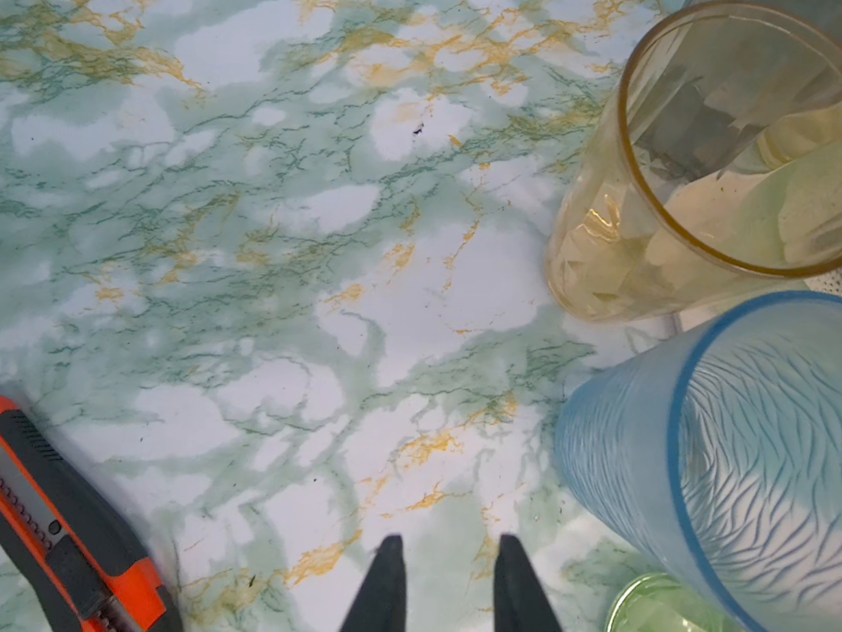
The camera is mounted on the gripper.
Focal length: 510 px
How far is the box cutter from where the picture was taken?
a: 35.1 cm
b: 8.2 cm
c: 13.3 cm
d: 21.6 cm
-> d: 21.6 cm
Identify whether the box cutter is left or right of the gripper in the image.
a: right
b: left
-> b: left
